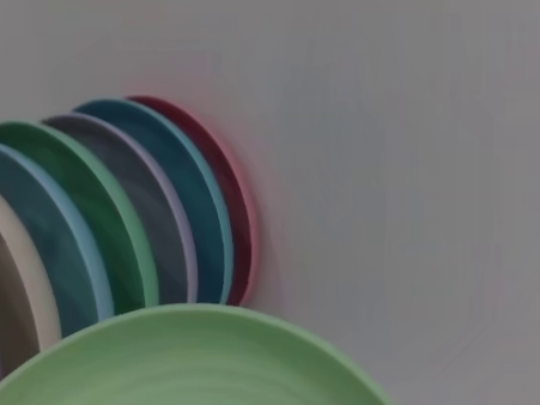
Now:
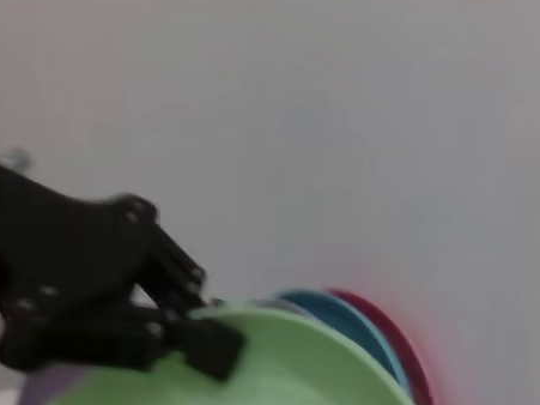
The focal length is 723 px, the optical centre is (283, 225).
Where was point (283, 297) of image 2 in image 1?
[79, 110]
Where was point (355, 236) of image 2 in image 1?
[150, 38]
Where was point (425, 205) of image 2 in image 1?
out of view
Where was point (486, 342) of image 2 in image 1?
[287, 129]
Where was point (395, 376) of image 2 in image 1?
[202, 175]
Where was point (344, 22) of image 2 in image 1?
out of view
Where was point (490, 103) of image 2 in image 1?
out of view
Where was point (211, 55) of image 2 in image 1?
out of view
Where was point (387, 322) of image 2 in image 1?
[192, 124]
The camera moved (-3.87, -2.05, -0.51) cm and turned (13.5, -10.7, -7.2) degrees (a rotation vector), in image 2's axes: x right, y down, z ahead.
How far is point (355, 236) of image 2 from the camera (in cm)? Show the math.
Same point in image 1: (150, 38)
Lens distortion: small
With the camera's turn undone = (150, 38) rotated by (-13.5, 10.7, 7.2) degrees = (302, 208)
Disparity in x = 302 - 355 = -53 px
Pixels from centre = 302 - 283 = 19 px
Depth = (focal length × move right - pixels from centre × move ahead) / disparity = (723 × (-3.87) - 19 × (-0.51)) / (-53) = (-2798.01 - (-9.69)) / (-53) = -2788.32 / (-53) = 52.6 cm
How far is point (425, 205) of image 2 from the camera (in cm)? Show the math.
Same point in image 1: out of view, so can't triangulate
Depth ≈ 48.9 cm
